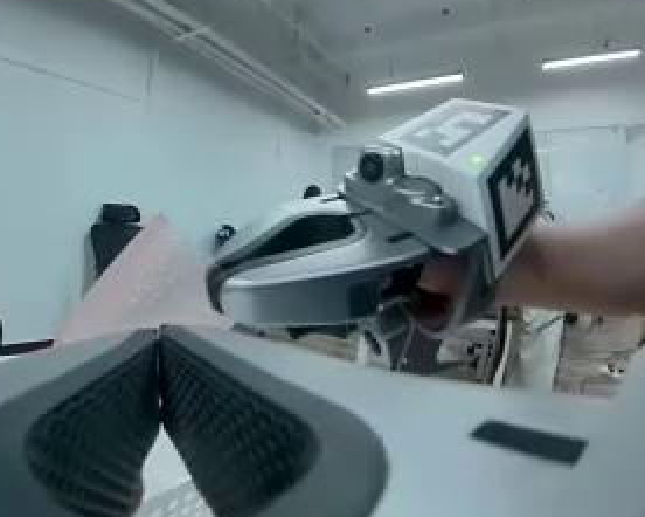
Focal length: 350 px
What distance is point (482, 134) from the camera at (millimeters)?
Approximately 204 mm
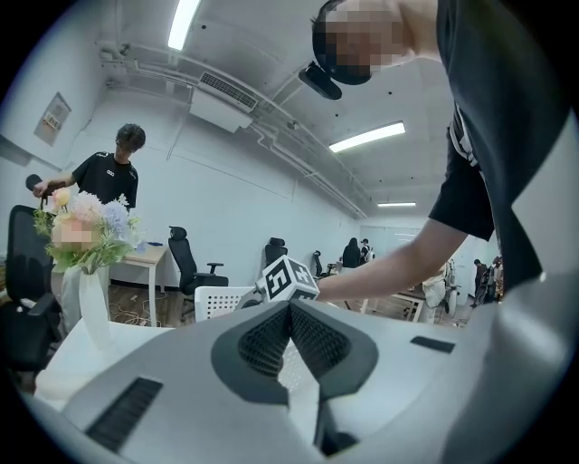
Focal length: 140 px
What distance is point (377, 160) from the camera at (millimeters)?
Approximately 3232 mm
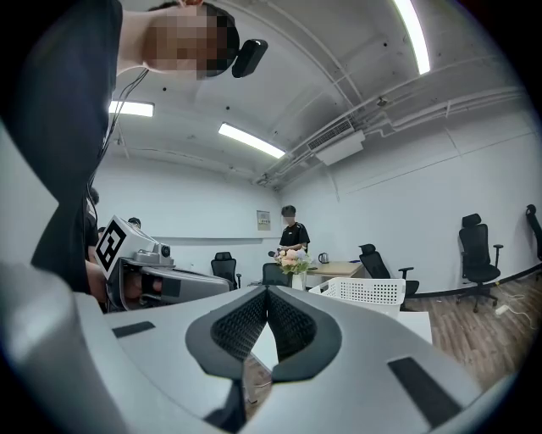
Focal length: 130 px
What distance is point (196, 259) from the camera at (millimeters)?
Approximately 2327 mm
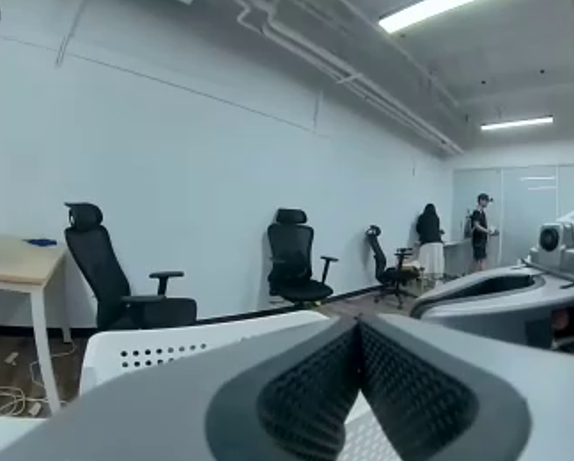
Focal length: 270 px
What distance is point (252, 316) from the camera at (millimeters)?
Approximately 2981 mm
